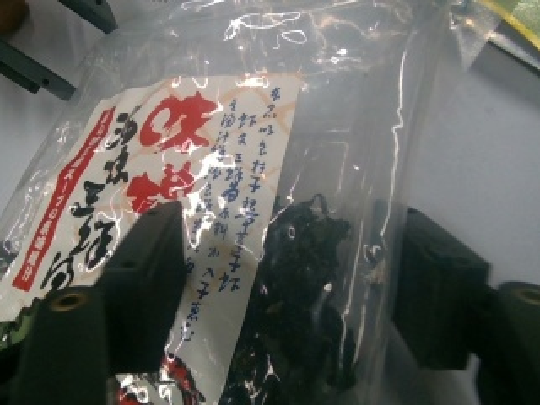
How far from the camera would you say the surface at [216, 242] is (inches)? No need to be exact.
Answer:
4 in
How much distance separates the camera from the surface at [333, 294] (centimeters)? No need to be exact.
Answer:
8 cm
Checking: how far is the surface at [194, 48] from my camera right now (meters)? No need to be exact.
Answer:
0.17 m
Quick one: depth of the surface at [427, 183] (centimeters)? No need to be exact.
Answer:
11 cm
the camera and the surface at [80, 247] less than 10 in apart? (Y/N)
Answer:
Y
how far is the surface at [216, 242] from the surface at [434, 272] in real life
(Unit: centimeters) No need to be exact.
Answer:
6 cm
